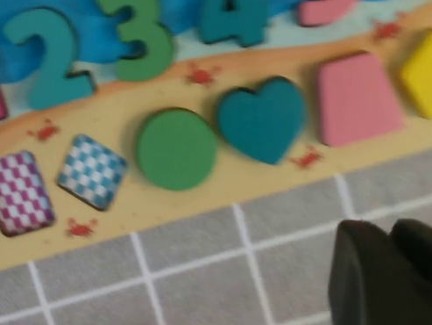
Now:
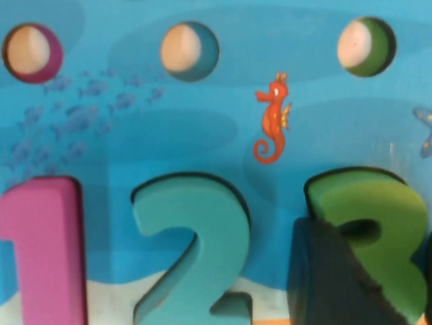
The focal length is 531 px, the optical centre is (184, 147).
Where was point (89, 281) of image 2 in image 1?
[0, 84]
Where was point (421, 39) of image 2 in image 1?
out of view
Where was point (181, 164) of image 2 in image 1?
[26, 5]
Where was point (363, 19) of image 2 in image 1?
out of view
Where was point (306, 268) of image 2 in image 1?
on the gripper
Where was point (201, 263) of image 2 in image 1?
[50, 53]
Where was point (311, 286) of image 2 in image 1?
on the gripper
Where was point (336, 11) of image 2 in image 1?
out of view
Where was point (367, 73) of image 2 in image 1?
out of view
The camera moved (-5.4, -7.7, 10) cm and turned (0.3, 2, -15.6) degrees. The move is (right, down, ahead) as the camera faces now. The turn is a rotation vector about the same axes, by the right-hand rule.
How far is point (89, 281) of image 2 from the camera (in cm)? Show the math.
Same point in image 1: (0, 84)
Lens distortion: small
With the camera's turn undone = (0, 84) rotated by (-0.3, -2, 15.6) degrees = (3, 36)
Parallax in y = 36 - 281 = -245 px
Pixels from centre = 36 - 147 = -111 px
Depth = (focal length × move down - pixels from centre × move ahead) / parallax = (531 × (-7.7) - (-111) × 10) / (-245) = (-4088.7 - (-1110)) / (-245) = -2978.7 / (-245) = 12.2 cm
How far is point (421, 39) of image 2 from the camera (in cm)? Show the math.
Same point in image 1: out of view, so can't triangulate
Depth by eye ≈ 11.4 cm
